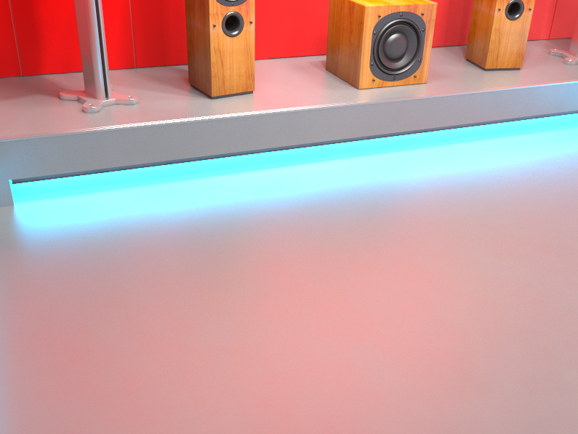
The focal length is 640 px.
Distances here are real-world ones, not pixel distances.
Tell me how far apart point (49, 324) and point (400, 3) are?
196 centimetres

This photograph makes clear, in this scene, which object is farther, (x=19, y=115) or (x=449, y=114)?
(x=449, y=114)

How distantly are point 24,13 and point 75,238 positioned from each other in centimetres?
122

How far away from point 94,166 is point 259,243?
28.2 inches

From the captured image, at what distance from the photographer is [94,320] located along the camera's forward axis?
1.75m

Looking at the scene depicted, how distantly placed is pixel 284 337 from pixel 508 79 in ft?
6.59

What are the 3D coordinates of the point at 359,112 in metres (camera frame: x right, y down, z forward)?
(0.30, -0.44, 2.71)

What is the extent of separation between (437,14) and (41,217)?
2.40 m

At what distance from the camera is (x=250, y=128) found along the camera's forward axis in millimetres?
2550

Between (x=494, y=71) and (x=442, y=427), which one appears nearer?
(x=442, y=427)

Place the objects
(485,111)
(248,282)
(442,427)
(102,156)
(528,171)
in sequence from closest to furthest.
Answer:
1. (442,427)
2. (248,282)
3. (102,156)
4. (528,171)
5. (485,111)

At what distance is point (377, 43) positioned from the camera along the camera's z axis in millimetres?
2809

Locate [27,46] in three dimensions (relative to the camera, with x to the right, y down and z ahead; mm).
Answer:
(-1146, -745, 2845)

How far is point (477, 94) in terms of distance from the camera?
291 centimetres

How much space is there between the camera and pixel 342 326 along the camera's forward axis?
69.1 inches

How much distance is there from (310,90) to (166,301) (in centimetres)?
135

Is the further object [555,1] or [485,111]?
[555,1]

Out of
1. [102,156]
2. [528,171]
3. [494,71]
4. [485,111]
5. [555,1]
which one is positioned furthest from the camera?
[555,1]

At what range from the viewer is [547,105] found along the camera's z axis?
10.2 feet

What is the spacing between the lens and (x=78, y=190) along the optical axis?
245cm

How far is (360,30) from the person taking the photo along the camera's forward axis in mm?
2766

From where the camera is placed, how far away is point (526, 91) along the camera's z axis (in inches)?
119

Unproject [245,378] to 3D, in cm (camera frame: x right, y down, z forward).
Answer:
(-11, 39, 156)
